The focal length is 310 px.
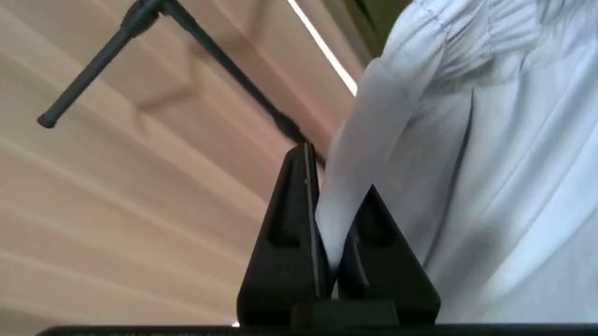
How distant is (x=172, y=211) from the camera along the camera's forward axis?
889 mm

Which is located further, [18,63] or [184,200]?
[184,200]

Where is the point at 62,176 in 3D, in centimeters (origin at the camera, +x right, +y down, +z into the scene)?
(-56.7, 2.3, 73.9)

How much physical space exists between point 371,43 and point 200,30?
0.387 m

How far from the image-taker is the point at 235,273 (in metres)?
1.159

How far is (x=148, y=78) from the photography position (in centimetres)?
63.9

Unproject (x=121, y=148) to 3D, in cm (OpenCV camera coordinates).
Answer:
(-42.2, -4.6, 74.3)

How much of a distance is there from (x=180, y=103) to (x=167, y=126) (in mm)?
61

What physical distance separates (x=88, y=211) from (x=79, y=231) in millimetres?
84

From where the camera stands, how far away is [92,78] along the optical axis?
0.462m

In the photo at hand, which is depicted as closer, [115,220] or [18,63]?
[18,63]

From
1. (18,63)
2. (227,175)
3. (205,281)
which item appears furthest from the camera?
(205,281)

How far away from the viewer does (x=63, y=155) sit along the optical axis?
2.316 ft

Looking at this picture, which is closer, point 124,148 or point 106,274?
point 124,148

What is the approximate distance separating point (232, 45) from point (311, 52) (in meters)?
0.174

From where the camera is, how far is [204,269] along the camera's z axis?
109.3 cm

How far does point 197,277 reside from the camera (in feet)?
3.645

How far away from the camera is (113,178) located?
2.541 feet

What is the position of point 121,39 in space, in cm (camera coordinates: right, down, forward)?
(-24.5, -18.1, 42.9)

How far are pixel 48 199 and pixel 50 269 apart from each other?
0.294m

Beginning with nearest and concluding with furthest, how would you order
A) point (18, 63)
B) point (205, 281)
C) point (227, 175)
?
point (18, 63)
point (227, 175)
point (205, 281)

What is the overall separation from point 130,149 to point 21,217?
351mm

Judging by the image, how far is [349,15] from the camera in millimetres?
643
